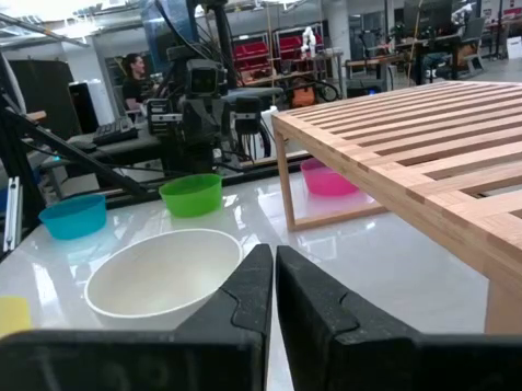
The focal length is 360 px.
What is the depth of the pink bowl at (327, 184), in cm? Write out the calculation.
Physical size: about 9.0 cm
Edge pixels: (301, 167), (341, 194)
Apparent size = sqrt((341 - 301)^2 + (194 - 167)^2) = 48 px
Distance = focal length * physical size / apparent size = 360 * 9.0 / 48 = 67.5 cm
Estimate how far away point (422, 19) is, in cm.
376.3
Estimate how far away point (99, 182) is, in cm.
84.0
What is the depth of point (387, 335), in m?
0.056
